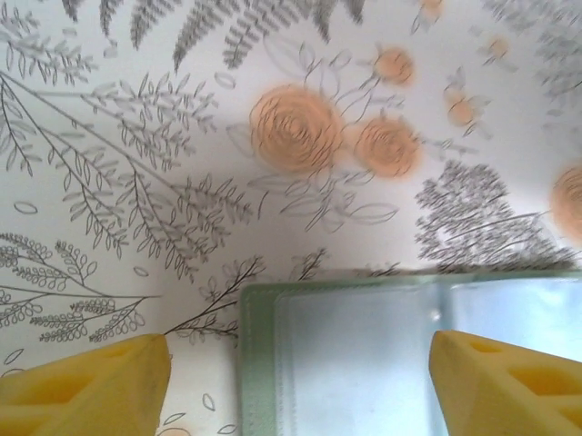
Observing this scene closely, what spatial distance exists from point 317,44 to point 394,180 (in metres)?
0.070

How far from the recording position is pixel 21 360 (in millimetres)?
122

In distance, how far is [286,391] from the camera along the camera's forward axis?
136mm

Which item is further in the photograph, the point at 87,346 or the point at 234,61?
the point at 234,61

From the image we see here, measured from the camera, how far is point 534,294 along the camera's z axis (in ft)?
0.523

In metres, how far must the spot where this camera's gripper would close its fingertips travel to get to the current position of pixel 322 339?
0.050

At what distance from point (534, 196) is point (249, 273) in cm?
13.9

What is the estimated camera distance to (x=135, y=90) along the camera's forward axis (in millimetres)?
141

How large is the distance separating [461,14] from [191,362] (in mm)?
201

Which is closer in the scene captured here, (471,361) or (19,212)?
(471,361)

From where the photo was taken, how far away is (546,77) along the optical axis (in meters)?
0.178

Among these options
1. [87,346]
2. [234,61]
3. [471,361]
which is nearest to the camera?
[471,361]

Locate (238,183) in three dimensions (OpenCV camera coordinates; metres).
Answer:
(-0.022, -0.014, 0.144)

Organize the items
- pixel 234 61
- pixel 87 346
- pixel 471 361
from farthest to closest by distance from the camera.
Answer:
pixel 234 61, pixel 87 346, pixel 471 361

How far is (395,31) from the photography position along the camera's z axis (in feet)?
0.544

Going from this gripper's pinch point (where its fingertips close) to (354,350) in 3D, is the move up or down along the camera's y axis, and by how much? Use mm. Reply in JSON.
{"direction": "down", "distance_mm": 19}

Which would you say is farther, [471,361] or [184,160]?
[184,160]

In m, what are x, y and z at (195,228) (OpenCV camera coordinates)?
(-0.038, 0.004, 0.138)

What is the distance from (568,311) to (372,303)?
9.6 cm

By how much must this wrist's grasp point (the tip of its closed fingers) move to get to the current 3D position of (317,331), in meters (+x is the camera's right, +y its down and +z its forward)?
(0.008, 0.010, 0.047)

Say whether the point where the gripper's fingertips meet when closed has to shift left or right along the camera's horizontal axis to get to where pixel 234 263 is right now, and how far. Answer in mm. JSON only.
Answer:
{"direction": "left", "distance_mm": 25}

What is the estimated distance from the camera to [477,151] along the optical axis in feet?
0.541

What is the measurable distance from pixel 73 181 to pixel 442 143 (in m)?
0.156

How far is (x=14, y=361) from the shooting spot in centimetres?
12.2

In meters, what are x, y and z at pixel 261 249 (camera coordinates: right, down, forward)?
(-0.013, 0.012, 0.142)

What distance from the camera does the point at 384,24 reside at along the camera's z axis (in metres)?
0.165

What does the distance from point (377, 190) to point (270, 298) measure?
0.065 m
